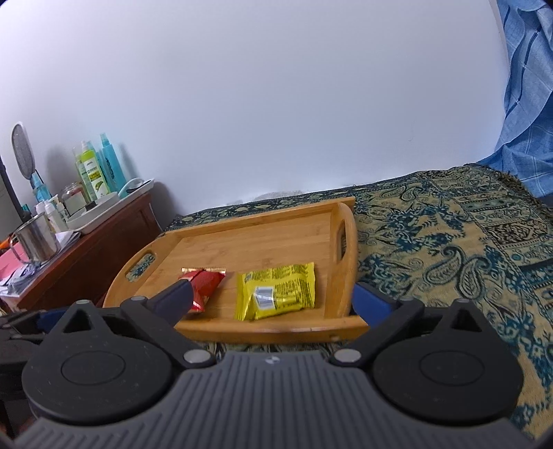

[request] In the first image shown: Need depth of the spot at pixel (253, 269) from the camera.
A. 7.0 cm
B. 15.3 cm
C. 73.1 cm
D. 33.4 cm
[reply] D.
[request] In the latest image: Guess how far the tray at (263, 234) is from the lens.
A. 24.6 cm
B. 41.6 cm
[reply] B.
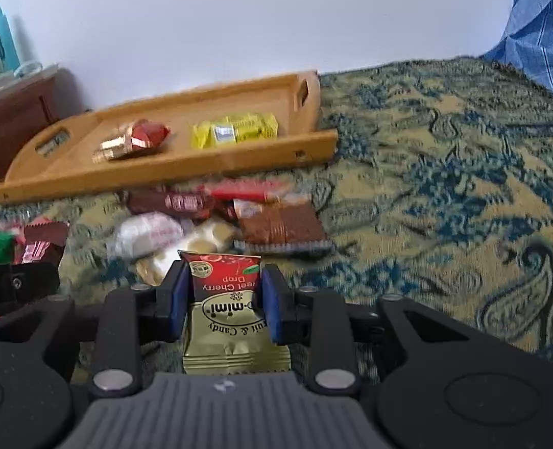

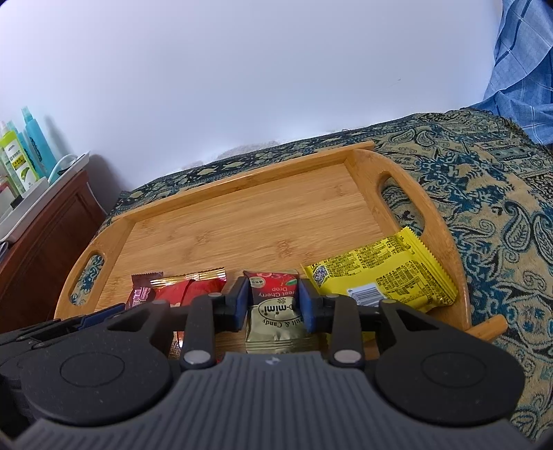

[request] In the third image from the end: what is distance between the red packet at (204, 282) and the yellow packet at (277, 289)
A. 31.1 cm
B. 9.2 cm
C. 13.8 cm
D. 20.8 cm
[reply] B.
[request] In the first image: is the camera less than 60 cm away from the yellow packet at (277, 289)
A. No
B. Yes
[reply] B.
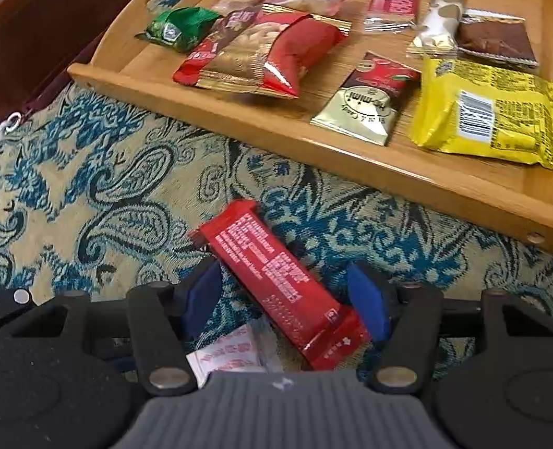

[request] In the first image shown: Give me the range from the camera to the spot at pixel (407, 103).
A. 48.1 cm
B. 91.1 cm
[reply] A.
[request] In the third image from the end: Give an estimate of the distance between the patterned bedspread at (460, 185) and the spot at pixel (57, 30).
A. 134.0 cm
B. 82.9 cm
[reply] B.
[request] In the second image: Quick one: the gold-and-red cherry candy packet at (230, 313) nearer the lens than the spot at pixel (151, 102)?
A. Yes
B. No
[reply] A.
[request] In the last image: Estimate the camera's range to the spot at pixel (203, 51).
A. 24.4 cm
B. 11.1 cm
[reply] A.
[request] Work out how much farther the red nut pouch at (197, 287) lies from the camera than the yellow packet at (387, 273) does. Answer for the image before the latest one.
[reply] 2.6 cm.
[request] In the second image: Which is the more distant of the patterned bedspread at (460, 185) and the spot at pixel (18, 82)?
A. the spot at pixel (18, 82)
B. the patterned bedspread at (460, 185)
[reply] A.
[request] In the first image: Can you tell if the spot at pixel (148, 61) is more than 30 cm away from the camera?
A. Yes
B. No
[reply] A.
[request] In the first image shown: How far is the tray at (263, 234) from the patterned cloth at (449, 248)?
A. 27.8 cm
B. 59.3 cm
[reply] A.
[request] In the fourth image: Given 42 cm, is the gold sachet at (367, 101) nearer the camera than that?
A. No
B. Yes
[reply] B.
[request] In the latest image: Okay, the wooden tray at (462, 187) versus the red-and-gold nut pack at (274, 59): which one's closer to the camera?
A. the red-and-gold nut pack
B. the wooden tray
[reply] B.
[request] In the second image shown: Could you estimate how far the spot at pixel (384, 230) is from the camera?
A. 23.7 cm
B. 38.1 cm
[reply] A.
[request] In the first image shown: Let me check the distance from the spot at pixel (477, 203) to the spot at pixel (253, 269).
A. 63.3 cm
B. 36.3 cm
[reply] B.
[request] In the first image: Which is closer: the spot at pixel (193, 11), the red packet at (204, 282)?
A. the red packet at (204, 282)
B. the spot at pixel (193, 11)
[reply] A.
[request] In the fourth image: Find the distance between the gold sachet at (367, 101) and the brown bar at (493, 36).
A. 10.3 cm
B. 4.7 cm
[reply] A.
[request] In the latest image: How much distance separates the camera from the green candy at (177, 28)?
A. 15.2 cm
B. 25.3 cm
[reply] B.
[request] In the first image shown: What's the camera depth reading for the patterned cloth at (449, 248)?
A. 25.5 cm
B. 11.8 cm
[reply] A.
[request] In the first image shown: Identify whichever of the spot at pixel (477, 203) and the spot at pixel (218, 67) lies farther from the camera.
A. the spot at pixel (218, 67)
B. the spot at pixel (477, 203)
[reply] A.
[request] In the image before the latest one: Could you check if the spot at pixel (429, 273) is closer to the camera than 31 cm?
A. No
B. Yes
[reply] B.
